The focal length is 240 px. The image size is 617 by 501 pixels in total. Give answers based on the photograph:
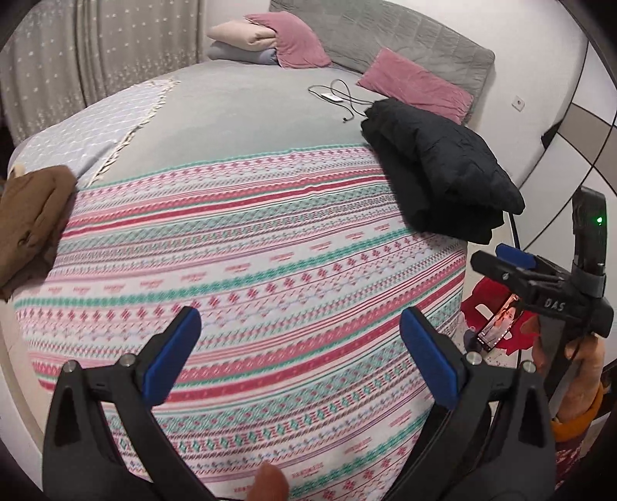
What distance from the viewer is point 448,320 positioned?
36.2 cm

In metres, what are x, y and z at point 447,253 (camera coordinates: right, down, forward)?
(0.322, 0.003, 0.458)

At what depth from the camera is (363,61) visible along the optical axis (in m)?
1.195

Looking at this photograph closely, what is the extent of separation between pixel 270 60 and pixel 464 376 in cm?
162.8

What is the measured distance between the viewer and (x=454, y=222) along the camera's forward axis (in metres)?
0.411

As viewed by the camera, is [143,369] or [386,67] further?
[386,67]

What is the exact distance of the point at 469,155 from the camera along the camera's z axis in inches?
14.74

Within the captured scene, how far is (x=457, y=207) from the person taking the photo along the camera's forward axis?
1.239ft

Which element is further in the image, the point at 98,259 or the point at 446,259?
the point at 446,259

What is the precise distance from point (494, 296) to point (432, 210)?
0.285 metres

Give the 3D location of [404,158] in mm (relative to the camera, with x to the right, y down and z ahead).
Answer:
(237, -217, 488)

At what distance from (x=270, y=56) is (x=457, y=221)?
1415 millimetres

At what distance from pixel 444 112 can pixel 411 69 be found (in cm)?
36.5

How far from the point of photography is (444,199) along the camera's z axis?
383mm

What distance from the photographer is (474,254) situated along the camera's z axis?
169mm

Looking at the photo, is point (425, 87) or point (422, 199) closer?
point (422, 199)

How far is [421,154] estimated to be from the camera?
41.5 cm

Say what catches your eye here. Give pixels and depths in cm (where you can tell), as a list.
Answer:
- striped blanket (251,251)
- brown garment (27,220)
- black padded jacket (436,166): 38.4 cm
- charger cable (339,96)
